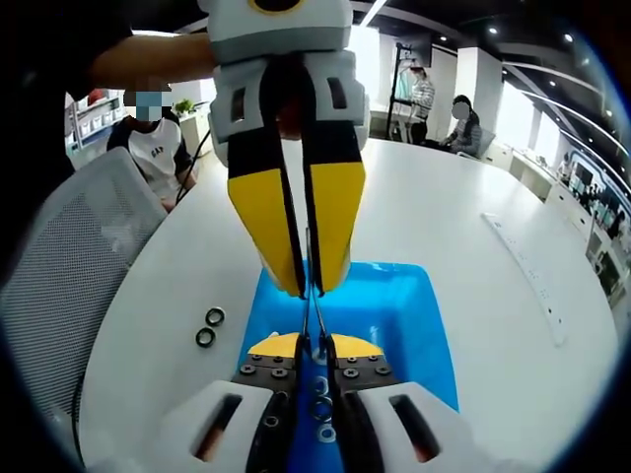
From the viewpoint of this photo, the spot at pixel (266, 293) is 13.6 cm away.
Of the spot at pixel (182, 116) and the spot at pixel (328, 281), the one farther from the camera is the spot at pixel (182, 116).
The spot at pixel (393, 300) is at a depth of 16.3 cm.
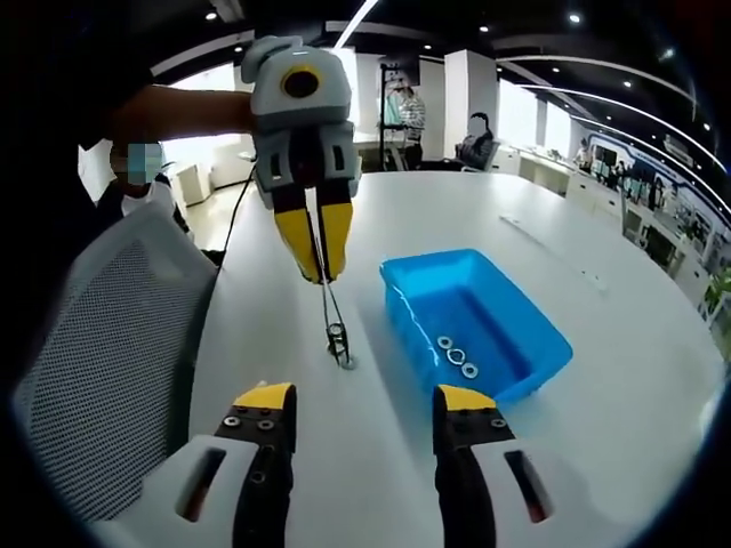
From the viewpoint of this photo, the washers at pixel (339, 340) is 22.6 cm away.
Of the tweezers at pixel (329, 299) and the spot at pixel (286, 212), the one farther from the camera is the tweezers at pixel (329, 299).
The spot at pixel (199, 433) is at a depth of 13.4 cm.
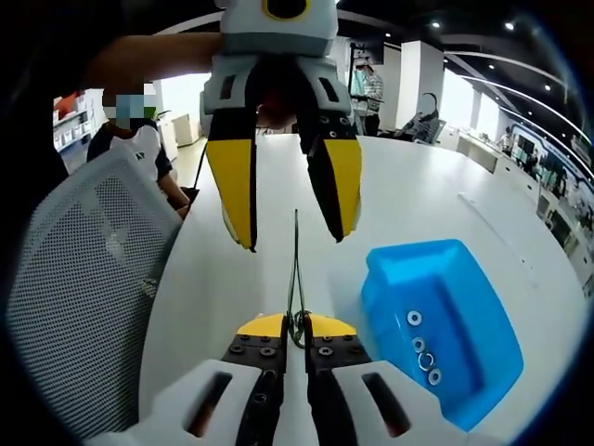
From the viewpoint of this photo, the spot at pixel (278, 316) is 10.7 cm away.
Of the spot at pixel (198, 268) and the spot at pixel (294, 232), the one farther from the camera is the spot at pixel (294, 232).
The tweezers at pixel (295, 261) is at a depth of 20.1 cm.
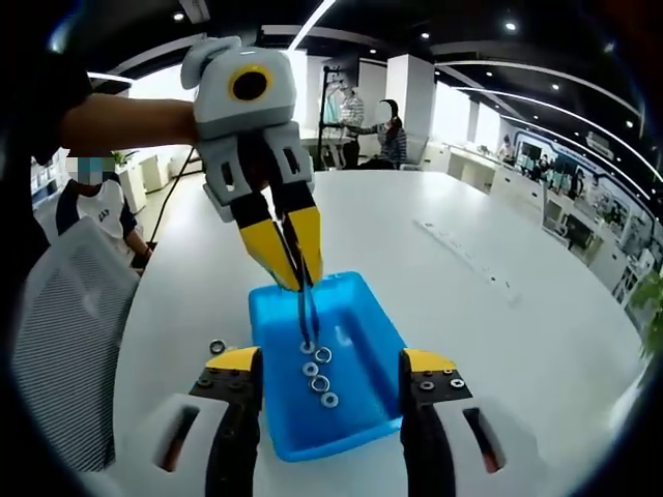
From the viewpoint of this photo, the spot at pixel (350, 293) is 24.8 cm away.
Of the spot at pixel (467, 376) and the spot at pixel (439, 289), the one farther from the camera is the spot at pixel (439, 289).
The spot at pixel (394, 415) is at a depth of 15.2 cm.
